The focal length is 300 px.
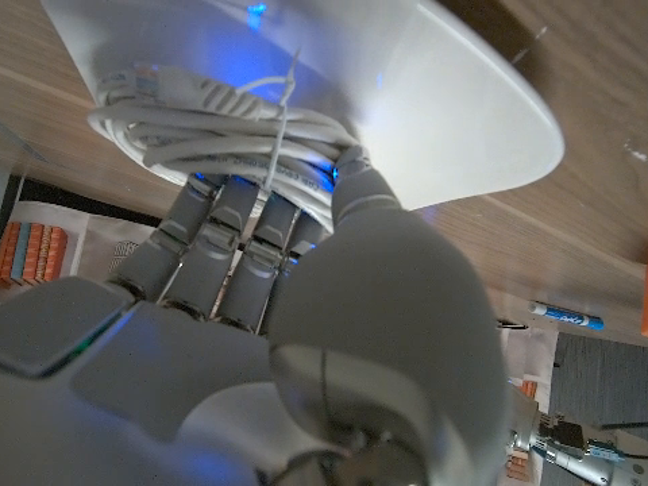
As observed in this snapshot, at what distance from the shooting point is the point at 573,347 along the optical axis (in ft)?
6.188

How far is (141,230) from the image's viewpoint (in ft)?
1.982

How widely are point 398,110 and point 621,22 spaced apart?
6.2 cm

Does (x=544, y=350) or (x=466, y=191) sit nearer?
(x=466, y=191)

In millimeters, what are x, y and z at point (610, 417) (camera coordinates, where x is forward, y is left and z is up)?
(1714, -1430, -823)

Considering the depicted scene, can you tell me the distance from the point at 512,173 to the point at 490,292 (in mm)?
493

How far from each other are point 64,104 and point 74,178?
0.326 meters

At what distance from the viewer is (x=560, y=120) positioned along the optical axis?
0.142 meters

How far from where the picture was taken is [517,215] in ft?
0.789

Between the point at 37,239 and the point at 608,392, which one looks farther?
the point at 608,392

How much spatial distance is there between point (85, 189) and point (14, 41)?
1.537 ft

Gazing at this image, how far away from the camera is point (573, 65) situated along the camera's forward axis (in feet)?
0.378

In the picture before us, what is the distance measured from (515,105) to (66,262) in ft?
2.411

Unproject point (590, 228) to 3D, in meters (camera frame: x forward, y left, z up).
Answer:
(0.238, -0.184, 0.009)

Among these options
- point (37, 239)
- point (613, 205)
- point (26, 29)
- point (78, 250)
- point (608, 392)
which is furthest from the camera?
point (608, 392)

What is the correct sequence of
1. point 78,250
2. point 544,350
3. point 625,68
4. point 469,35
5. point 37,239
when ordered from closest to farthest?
point 469,35, point 625,68, point 37,239, point 78,250, point 544,350

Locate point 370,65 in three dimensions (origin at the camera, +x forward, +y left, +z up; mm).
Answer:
(110, -15, 58)

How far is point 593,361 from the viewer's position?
182.1 centimetres

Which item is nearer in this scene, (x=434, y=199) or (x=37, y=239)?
(x=434, y=199)

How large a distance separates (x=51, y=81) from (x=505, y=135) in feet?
0.872

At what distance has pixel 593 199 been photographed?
198 millimetres

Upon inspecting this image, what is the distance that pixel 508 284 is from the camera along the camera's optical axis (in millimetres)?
477

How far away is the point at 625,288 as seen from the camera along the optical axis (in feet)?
1.191
